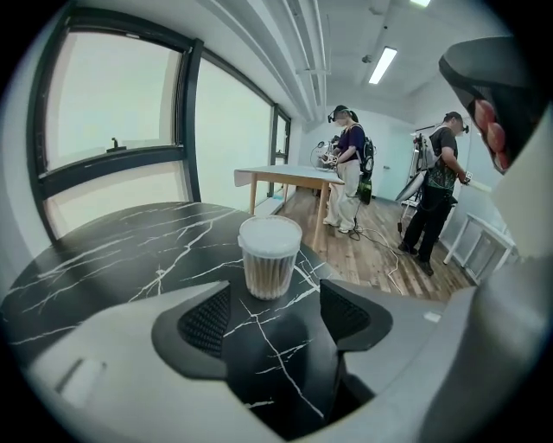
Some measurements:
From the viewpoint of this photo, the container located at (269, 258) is 10 centimeters away.
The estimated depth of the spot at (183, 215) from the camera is 29 centimeters.
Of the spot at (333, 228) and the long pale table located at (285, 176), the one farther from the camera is the spot at (333, 228).
